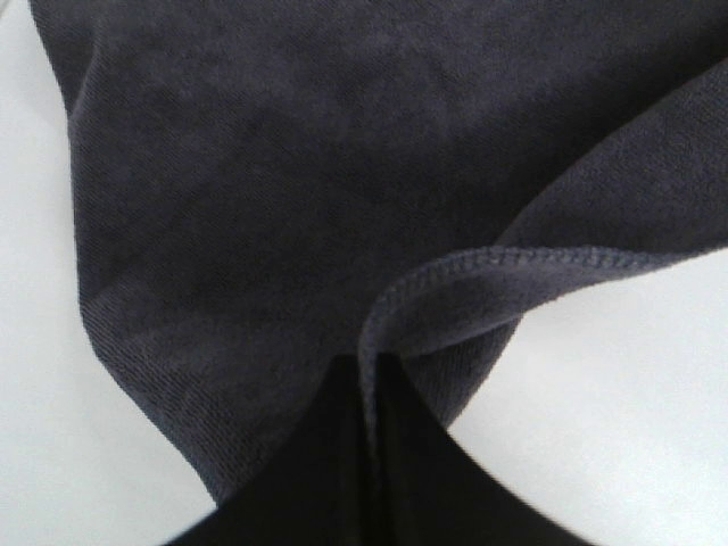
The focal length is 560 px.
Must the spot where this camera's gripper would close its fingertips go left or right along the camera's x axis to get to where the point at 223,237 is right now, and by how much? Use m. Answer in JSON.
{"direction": "left", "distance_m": 0.049}

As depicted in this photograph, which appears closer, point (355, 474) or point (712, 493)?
point (355, 474)

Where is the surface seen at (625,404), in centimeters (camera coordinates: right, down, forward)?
(10.5, 6.3, 22.7)

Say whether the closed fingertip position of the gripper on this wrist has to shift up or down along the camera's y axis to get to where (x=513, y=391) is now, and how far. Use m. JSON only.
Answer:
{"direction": "down", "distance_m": 0.027}

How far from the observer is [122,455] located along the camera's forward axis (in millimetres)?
240

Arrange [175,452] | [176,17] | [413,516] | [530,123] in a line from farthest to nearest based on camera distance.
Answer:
1. [175,452]
2. [176,17]
3. [530,123]
4. [413,516]

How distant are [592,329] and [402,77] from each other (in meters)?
0.125

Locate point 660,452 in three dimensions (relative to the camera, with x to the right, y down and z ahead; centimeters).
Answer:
(11.9, 8.1, 22.6)

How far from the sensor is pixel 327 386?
0.331ft

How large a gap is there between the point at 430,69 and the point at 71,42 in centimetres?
14.2

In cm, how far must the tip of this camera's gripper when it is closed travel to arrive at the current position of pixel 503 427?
13.0

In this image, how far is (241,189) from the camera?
0.674 ft

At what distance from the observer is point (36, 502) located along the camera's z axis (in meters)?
0.242

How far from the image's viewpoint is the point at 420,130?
202mm

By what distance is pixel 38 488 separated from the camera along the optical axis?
0.795ft

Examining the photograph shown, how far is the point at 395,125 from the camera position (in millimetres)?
203

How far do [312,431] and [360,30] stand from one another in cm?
16.5

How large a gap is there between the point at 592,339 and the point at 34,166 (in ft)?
0.799

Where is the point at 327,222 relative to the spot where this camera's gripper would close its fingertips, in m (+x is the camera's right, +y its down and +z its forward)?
(-0.013, -0.041, 0.081)

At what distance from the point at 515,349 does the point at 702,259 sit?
0.266 feet

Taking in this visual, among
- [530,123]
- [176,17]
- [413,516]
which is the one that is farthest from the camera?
[176,17]

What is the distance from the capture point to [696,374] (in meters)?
0.225

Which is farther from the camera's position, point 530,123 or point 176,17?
point 176,17

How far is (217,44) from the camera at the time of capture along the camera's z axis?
8.42 inches

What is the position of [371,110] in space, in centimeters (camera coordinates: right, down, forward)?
(0.3, -5.0, 20.5)

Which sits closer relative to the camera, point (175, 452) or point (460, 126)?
point (460, 126)

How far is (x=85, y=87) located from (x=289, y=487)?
0.637 ft
